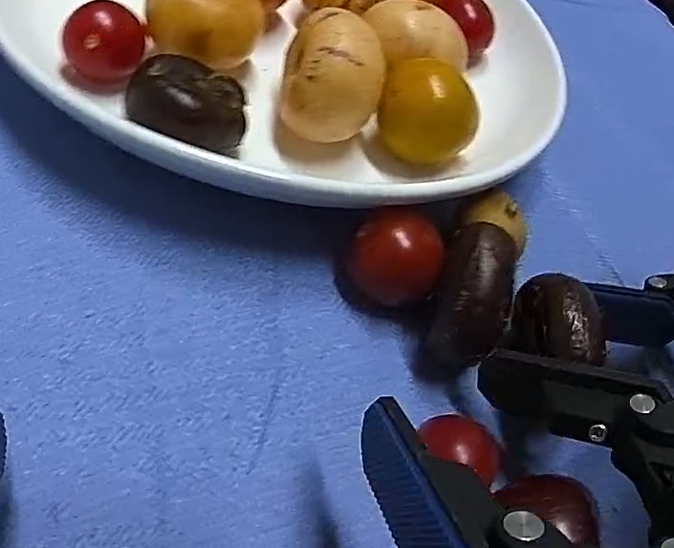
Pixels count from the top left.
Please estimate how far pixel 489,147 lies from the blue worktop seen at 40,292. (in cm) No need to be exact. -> about 17 cm
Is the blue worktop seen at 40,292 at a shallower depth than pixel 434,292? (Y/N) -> Y
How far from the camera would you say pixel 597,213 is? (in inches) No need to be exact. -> about 10 in
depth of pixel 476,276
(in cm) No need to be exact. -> about 16 cm
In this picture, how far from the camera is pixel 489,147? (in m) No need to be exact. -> about 0.23 m
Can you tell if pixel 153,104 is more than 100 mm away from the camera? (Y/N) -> Y
